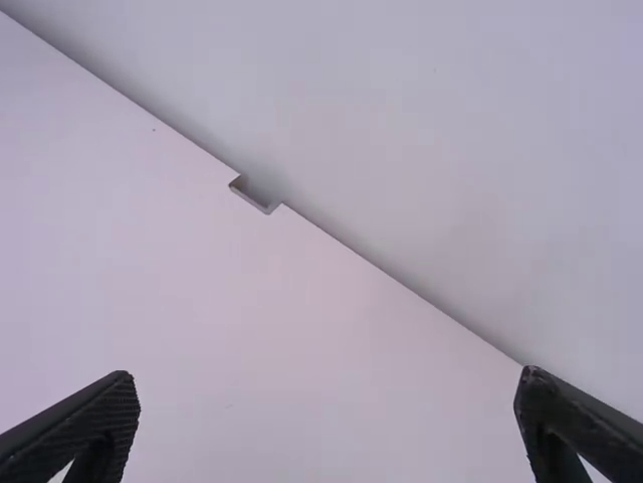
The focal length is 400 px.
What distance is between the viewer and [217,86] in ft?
1.54

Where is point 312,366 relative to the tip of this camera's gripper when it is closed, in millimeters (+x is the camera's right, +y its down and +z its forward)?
(-10, 85, 297)

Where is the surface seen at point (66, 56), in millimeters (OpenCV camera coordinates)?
(-347, -257, 529)

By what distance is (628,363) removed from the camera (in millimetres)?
427

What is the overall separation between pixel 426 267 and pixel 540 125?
206 mm

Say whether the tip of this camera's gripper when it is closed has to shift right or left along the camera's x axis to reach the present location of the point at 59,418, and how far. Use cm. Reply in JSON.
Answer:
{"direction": "left", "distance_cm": 4.8}

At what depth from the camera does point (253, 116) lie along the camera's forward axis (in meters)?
0.47

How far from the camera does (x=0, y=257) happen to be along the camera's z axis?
351 millimetres

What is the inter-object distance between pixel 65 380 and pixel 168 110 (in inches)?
14.42

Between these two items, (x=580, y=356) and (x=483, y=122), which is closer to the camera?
(x=483, y=122)

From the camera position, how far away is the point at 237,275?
423mm

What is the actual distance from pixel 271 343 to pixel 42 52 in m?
0.49

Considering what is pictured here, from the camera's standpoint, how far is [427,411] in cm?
40.5

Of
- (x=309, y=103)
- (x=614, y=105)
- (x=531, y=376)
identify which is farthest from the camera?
(x=309, y=103)

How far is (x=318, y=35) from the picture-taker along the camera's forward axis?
0.37 m

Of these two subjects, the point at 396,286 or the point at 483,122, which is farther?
the point at 396,286

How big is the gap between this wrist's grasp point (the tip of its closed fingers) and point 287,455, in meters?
0.28

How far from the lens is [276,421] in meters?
0.35

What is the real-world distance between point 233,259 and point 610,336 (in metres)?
0.41

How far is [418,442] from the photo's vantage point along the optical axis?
1.254ft

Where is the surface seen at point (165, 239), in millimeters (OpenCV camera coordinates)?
(-167, -7, 418)

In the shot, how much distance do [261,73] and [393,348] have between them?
335 millimetres

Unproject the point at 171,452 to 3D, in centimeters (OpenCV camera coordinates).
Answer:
(-12.0, 16.3, 31.0)

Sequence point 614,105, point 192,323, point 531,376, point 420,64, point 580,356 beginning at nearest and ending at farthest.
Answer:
1. point 531,376
2. point 614,105
3. point 420,64
4. point 192,323
5. point 580,356

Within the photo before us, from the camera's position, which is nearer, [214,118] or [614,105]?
[614,105]

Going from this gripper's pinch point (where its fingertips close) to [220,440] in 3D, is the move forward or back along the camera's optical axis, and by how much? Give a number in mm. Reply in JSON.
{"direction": "forward", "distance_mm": 232}

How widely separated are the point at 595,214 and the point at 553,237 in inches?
1.67
